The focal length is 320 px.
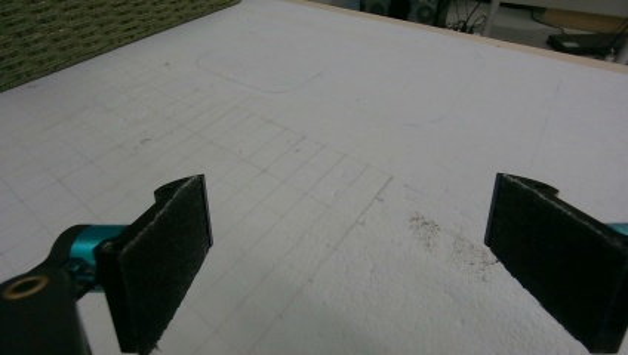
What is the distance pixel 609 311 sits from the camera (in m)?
0.061

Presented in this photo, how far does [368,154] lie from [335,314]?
4.82 inches

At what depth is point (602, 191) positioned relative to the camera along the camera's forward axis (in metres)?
0.208

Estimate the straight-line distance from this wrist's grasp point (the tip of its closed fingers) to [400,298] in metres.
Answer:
0.083

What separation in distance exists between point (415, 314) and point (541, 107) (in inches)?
9.10

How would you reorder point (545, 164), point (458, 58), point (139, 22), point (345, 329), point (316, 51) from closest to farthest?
point (345, 329) → point (545, 164) → point (458, 58) → point (316, 51) → point (139, 22)

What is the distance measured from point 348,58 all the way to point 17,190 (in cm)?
31.6

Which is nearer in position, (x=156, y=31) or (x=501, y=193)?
(x=501, y=193)

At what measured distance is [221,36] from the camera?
41.9cm

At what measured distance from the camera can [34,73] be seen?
0.344 meters

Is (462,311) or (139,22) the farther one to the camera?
(139,22)

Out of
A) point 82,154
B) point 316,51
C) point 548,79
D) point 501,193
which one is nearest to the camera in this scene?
point 501,193

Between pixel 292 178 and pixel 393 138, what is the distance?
3.49 inches

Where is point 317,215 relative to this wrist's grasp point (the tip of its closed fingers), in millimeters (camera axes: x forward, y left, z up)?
(90, 6, -17)

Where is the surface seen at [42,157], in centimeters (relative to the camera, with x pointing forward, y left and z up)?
(25.3, 21.5, 1.5)

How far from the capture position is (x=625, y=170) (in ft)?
0.725

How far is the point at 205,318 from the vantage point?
0.519 ft

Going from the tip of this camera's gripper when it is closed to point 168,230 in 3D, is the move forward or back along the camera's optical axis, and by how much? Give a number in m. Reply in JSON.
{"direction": "back", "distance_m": 0.038}

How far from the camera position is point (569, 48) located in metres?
1.745

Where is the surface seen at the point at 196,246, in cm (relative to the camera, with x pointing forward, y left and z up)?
(8.9, 3.2, -1.9)

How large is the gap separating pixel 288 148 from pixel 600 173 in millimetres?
220

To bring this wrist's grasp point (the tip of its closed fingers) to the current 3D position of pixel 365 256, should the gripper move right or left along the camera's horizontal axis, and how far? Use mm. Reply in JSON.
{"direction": "right", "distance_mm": 20}

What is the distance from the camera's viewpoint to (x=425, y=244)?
184mm

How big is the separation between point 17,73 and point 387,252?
411 mm

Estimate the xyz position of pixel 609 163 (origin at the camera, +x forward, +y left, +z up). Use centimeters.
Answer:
(22.7, -21.0, 1.0)

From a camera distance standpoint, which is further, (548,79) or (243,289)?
(548,79)

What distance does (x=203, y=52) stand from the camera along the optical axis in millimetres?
386
